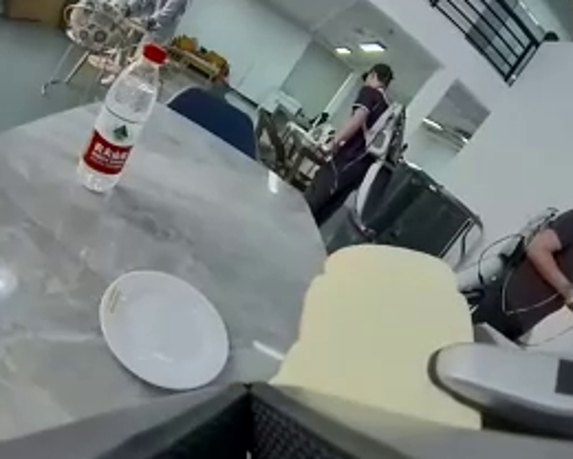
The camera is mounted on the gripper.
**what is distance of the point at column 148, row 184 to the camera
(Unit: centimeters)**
54.6

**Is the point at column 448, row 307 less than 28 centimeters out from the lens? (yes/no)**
Yes.

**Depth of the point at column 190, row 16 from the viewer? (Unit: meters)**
5.192

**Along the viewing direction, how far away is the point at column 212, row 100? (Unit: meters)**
1.067

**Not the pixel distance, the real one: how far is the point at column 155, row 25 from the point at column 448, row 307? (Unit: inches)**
123.4

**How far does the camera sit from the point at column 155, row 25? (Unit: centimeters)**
244.3

